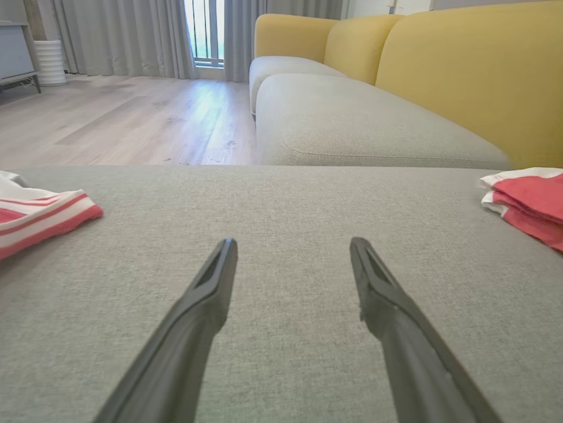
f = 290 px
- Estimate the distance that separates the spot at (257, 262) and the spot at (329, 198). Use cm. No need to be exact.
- Best guess: 12 centimeters.
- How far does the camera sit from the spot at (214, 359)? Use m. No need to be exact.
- 0.14 meters.
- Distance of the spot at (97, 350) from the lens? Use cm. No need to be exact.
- It's about 15 centimeters away.
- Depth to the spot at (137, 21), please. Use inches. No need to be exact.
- That's 120 inches.
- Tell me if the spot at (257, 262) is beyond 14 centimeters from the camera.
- Yes.
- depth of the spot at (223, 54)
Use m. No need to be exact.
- It's 3.31 meters away.
